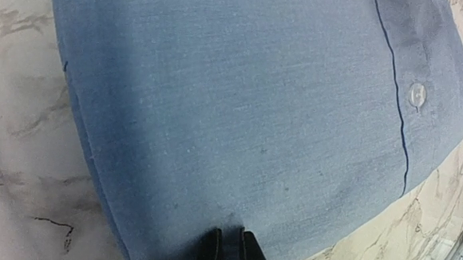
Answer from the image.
Prompt: Determine the axial distance between the fingertips and the cloth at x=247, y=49. I need it in centimetres. Roughly is fine. Just the number.
Response: 3

Prompt: So if I just push forward from here, do I pass within 3 centimeters of the cloth?
Response: no

